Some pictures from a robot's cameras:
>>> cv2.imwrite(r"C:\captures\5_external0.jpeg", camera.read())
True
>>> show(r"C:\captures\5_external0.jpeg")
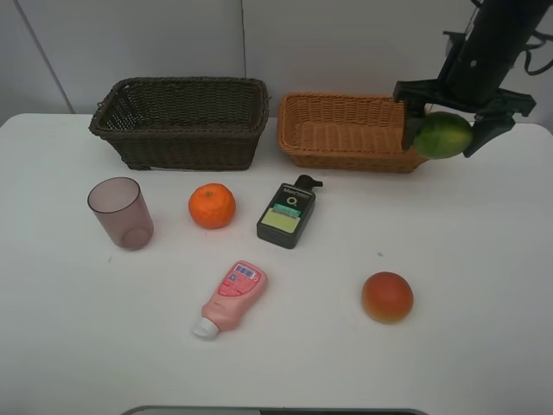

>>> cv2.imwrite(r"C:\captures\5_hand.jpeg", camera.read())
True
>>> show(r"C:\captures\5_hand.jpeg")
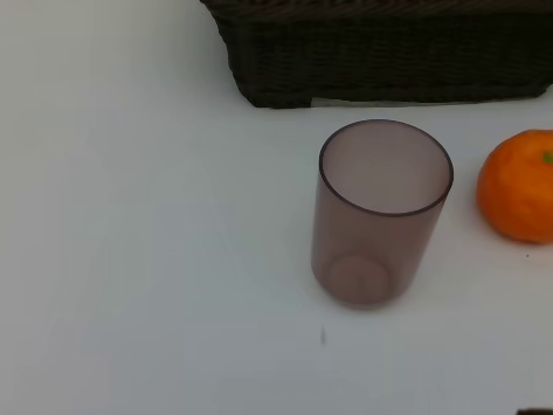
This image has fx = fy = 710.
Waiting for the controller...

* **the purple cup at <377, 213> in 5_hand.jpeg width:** 6.5 cm
